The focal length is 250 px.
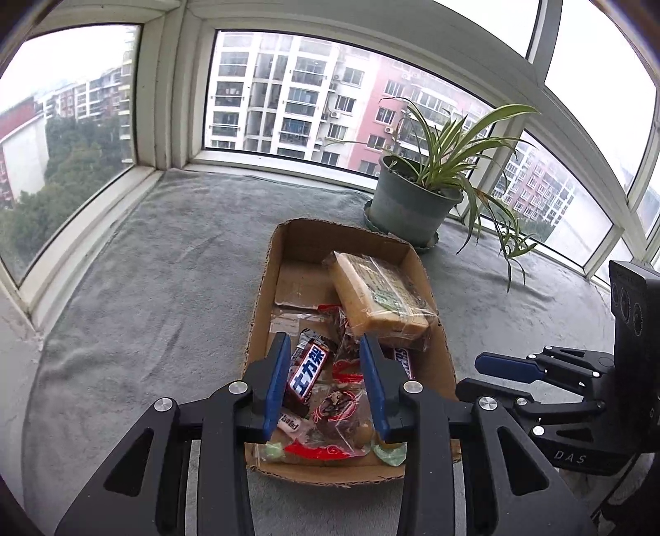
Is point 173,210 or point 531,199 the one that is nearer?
point 173,210

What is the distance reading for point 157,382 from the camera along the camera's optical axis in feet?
0.571

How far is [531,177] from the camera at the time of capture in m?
0.492

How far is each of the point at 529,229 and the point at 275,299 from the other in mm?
811

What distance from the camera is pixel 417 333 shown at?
8.50 inches

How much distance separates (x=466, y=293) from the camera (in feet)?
1.207

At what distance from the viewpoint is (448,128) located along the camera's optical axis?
0.309 m

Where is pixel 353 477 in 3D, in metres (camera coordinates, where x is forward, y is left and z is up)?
(0.132, -0.019, -0.139)

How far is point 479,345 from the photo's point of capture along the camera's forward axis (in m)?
0.297

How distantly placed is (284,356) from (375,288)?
5.73 inches

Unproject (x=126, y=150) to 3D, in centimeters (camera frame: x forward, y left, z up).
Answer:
(32.6, 37.5, 23.4)

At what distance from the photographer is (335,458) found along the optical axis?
0.500 feet

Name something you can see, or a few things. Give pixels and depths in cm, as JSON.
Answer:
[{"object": "date bag", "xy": [337, 417], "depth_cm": 15.8}, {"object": "dark bar", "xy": [308, 373], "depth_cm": 19.7}]

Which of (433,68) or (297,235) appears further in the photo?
(433,68)

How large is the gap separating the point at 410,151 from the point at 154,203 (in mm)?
516

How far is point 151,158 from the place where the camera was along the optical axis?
382 millimetres

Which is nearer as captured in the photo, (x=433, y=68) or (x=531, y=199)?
(x=433, y=68)

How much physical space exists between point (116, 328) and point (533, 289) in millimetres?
752
